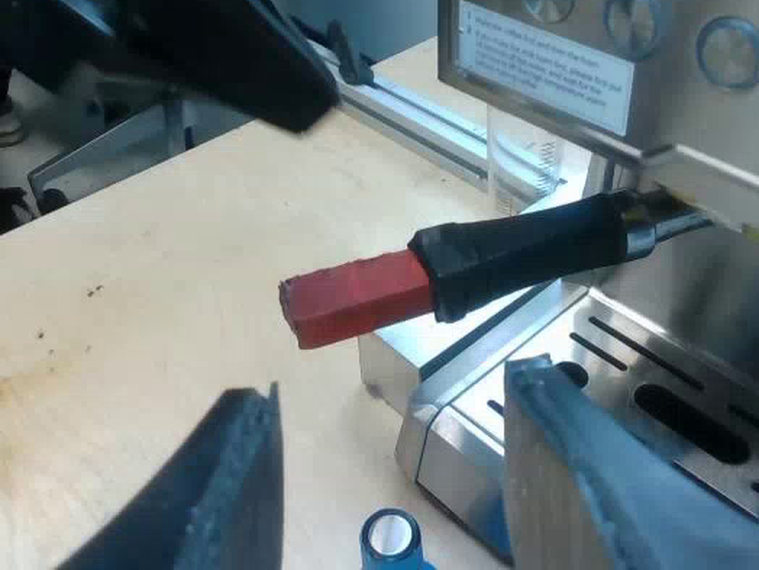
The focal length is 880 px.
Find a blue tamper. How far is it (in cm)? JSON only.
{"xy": [388, 541], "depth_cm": 35.7}
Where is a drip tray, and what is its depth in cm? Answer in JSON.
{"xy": [678, 382], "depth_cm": 43.1}
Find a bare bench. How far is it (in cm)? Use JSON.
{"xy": [113, 340], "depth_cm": 55.6}
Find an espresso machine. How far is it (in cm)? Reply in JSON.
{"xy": [577, 5], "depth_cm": 26.6}
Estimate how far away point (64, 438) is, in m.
0.50
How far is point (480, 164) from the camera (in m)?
0.65
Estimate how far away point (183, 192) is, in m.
0.68
